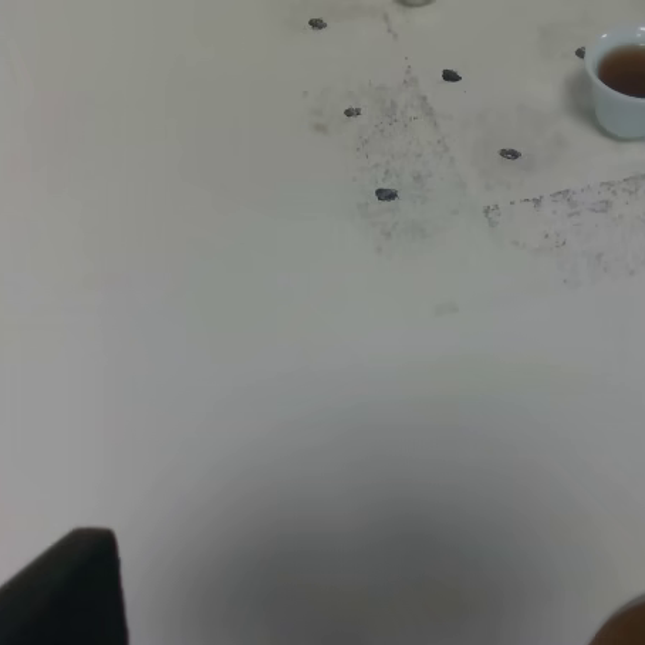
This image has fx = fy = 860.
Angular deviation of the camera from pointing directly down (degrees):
35°
